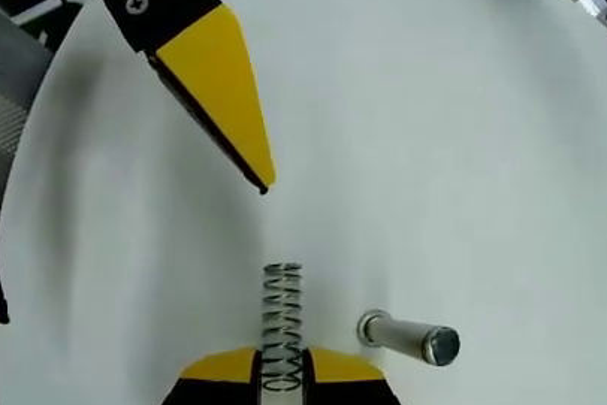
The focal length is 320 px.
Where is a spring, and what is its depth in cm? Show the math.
Position in the image: (283, 316)
Endpoints: (262, 328), (301, 328)
Apparent size = 301 − 262 = 39 px
Actual size ≈ 1.6 cm
Depth = focal length × actual size / apparent size = 320 × 1.6 / 39 = 13.1 cm
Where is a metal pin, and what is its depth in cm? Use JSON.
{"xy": [408, 338], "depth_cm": 8.0}
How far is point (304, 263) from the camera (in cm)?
13.0
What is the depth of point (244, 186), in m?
0.139
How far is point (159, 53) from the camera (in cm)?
6.3
